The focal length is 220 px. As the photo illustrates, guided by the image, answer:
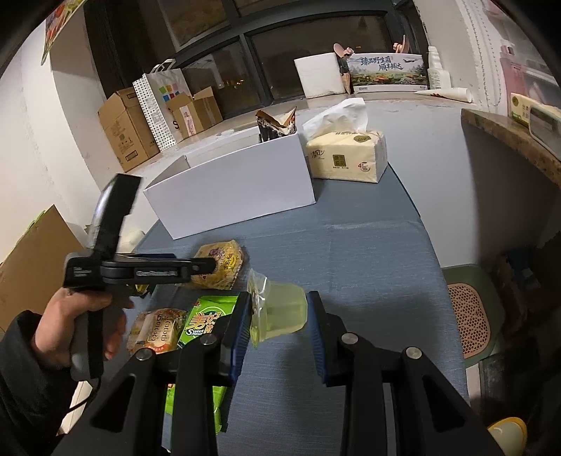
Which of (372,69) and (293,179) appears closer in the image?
(293,179)

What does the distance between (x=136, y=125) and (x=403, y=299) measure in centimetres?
107.4

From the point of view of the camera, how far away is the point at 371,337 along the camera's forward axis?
0.529ft

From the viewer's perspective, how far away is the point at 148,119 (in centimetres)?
73.4

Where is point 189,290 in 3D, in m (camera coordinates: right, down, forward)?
(-0.119, 0.065, 0.271)

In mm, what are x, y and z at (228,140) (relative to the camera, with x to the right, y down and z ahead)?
(-114, -240, 457)

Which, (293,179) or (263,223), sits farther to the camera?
(263,223)

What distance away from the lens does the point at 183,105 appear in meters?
0.731

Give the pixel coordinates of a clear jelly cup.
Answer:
[281,312]

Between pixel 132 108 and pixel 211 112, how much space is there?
1.279 ft

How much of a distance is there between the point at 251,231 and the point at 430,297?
0.262 meters

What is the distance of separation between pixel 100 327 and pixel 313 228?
0.941 ft

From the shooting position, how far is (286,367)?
16.4 cm

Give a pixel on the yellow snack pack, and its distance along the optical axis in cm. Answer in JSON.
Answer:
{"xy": [221, 263], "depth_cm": 26.3}

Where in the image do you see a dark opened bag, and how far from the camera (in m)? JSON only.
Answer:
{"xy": [277, 125], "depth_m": 0.270}

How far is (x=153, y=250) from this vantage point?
1.281ft

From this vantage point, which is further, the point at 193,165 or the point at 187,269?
the point at 193,165

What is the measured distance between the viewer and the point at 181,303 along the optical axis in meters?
0.257

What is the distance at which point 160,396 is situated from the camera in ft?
0.164

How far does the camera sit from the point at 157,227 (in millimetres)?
477

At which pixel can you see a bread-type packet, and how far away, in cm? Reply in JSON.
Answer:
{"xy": [154, 330], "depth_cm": 20.8}
